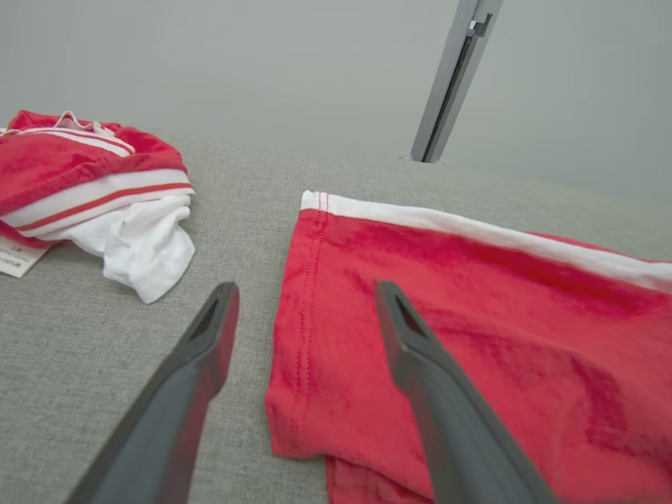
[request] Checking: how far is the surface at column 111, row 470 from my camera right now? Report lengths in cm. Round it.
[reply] 5 cm
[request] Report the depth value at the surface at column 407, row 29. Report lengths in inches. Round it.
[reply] 24 in
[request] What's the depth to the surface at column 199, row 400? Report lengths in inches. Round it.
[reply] 3 in
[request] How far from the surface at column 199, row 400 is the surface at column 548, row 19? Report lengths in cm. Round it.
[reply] 78 cm
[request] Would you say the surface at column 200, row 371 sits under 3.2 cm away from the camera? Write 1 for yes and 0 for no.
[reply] 0
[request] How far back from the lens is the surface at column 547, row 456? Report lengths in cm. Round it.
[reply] 14 cm
